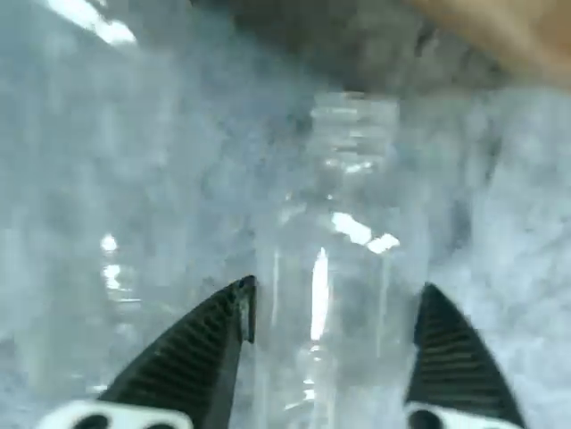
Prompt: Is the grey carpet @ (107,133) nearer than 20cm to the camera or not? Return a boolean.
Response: True

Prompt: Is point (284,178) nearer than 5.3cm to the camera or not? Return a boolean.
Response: False

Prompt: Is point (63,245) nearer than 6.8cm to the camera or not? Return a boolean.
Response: False

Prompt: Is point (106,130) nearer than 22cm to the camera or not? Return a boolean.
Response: True

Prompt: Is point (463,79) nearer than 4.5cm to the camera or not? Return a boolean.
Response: False

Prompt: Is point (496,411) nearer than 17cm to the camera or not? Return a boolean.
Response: True

